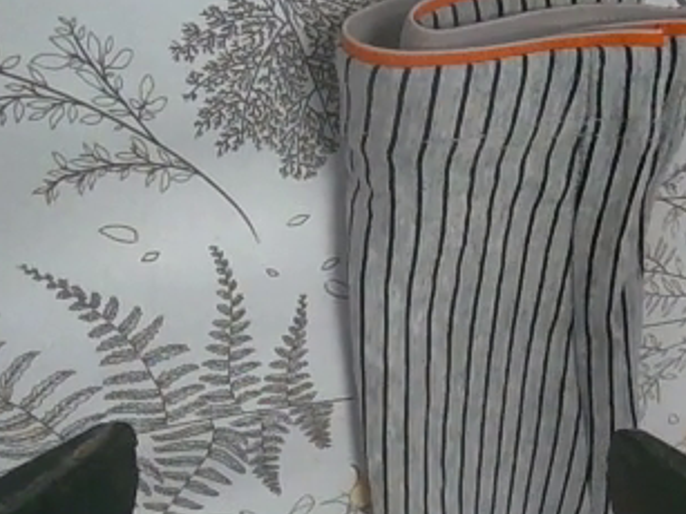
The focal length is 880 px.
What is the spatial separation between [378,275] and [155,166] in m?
0.06

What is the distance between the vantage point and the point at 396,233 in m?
0.22

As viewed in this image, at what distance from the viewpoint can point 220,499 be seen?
9.44 inches

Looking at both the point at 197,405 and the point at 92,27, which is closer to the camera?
the point at 92,27

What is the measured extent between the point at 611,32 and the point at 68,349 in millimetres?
145

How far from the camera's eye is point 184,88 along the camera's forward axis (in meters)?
0.20

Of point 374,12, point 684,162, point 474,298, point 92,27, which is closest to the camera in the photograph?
point 92,27

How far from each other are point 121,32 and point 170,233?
0.150 ft

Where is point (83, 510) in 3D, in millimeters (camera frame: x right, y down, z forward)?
(-37, 36, 124)

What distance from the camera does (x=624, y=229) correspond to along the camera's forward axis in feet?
0.77

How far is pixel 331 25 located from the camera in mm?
208

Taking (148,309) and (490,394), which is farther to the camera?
(490,394)

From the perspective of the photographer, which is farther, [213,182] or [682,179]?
[682,179]

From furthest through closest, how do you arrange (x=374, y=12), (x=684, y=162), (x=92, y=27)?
(x=684, y=162) → (x=374, y=12) → (x=92, y=27)

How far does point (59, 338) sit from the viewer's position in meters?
0.21

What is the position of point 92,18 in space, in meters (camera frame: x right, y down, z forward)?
(-0.051, -0.048, 0.187)

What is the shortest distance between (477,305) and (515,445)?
0.183 feet

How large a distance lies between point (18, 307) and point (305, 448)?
0.09 metres

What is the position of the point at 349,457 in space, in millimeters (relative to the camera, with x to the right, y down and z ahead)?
(2, 59, 254)

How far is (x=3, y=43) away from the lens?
18.1 cm

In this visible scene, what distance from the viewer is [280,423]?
24.0 centimetres

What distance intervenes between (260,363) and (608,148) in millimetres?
104

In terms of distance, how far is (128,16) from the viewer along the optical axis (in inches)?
7.46
